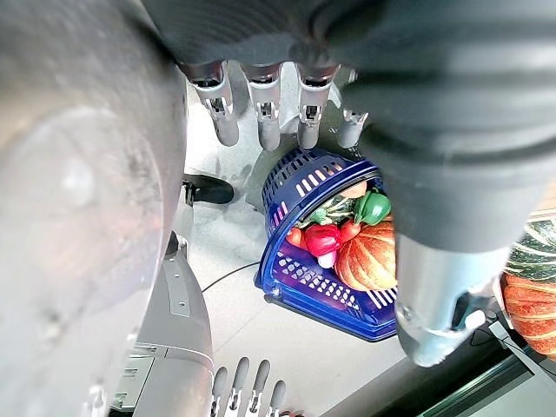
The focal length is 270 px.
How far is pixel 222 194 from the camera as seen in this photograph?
71.4cm

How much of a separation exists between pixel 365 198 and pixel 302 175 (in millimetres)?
165

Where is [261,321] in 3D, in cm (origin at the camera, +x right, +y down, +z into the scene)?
(-8.7, 40.2, 111.7)

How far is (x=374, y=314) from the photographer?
681 mm

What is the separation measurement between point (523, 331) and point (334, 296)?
360 millimetres

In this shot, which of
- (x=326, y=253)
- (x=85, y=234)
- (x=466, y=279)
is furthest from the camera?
(x=326, y=253)

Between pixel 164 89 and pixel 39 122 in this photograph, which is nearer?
pixel 39 122

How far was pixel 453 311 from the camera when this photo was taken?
0.067 meters

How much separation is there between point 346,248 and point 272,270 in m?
0.248

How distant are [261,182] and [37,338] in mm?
698

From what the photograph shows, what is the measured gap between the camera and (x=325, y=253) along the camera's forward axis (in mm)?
662

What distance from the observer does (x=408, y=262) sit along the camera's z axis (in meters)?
0.068

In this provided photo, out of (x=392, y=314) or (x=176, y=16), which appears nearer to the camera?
(x=176, y=16)

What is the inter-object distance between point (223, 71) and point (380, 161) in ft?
0.278

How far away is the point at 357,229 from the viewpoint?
0.650 meters

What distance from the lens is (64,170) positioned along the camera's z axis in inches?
3.07

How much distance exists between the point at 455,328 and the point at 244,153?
69.0cm

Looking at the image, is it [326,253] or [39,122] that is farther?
[326,253]

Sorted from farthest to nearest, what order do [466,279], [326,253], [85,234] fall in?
[326,253], [85,234], [466,279]

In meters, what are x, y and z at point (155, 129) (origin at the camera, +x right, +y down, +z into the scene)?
(-0.052, -0.038, 0.111)

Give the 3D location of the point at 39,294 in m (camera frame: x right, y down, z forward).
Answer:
(-0.070, 0.020, 0.078)

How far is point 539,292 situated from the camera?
48.5 centimetres

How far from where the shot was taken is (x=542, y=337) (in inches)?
19.22
